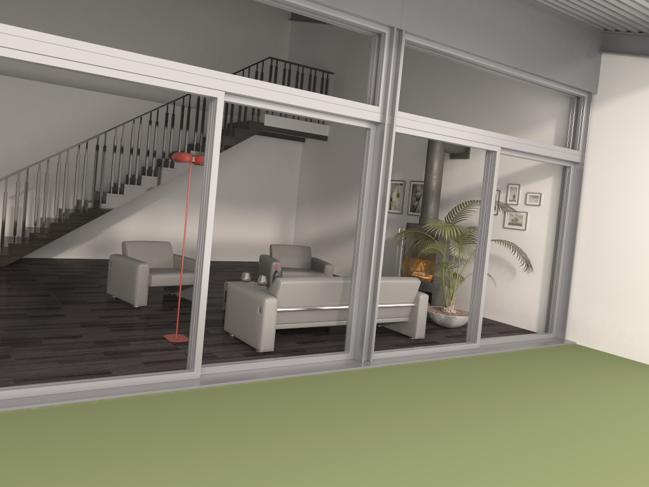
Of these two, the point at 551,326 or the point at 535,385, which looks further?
the point at 551,326

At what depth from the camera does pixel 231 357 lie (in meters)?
5.00

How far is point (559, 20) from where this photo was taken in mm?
6324

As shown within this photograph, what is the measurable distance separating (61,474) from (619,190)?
6.30m

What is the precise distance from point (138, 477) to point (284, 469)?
29.8 inches

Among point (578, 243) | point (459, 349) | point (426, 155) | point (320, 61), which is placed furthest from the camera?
point (320, 61)

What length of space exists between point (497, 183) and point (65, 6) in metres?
8.49

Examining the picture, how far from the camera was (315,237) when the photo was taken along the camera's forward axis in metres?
11.8

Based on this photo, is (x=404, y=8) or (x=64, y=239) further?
(x=64, y=239)

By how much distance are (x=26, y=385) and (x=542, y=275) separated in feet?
19.9

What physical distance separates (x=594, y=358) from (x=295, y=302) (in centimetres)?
348

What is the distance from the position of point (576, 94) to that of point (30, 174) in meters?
8.53

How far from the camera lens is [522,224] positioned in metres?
7.63

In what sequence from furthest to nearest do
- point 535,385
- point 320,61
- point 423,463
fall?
point 320,61, point 535,385, point 423,463

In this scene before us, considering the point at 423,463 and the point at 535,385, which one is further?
the point at 535,385

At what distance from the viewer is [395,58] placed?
512cm

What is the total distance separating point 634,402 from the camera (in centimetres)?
480

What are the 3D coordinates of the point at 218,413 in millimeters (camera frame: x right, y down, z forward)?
(-703, 1275, 3743)

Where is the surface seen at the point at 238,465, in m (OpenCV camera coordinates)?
(-0.47, 1.33, 3.06)

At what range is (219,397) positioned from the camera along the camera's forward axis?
4027 mm

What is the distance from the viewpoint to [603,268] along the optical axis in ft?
21.9

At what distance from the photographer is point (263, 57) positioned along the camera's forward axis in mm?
12888

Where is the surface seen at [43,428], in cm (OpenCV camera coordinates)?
(-164, 121, 327)
